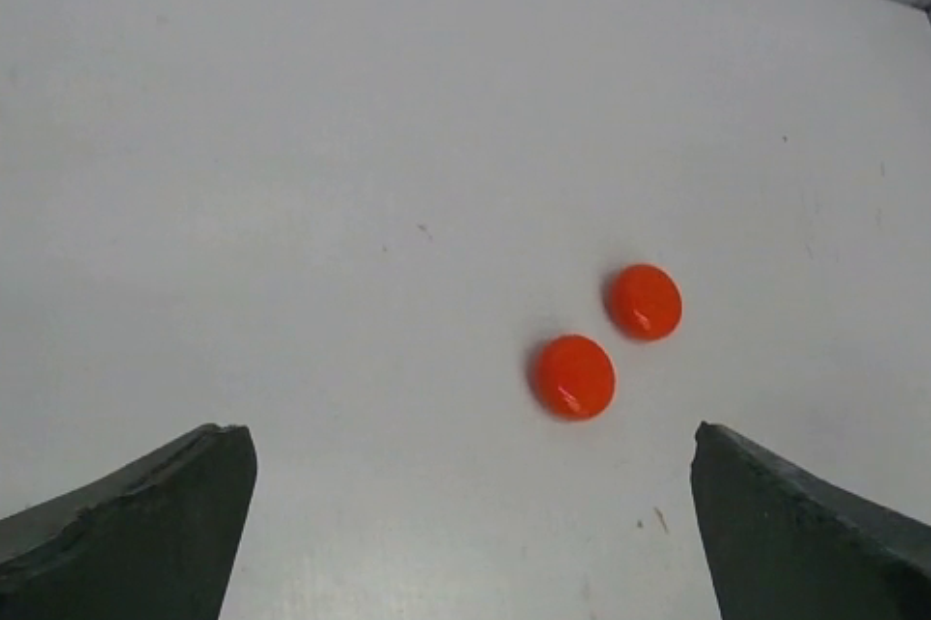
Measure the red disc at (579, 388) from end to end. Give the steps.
True size ≈ 4.7 cm
Edge pixels: (555, 339), (593, 415)
Apparent size = √((593 − 555)² + (415 − 339)²) = 85 px
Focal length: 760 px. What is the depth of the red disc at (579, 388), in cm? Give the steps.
Distance from the camera = focal length × true size ÷ apparent size = 760 × 4.7 ÷ 85 = 42.0 cm
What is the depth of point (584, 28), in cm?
54.2
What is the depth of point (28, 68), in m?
0.36
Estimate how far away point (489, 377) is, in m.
0.42
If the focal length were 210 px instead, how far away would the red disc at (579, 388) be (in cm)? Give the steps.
Distance from the camera = focal length × true size ÷ apparent size = 210 × 4.7 ÷ 85 = 11.6 cm
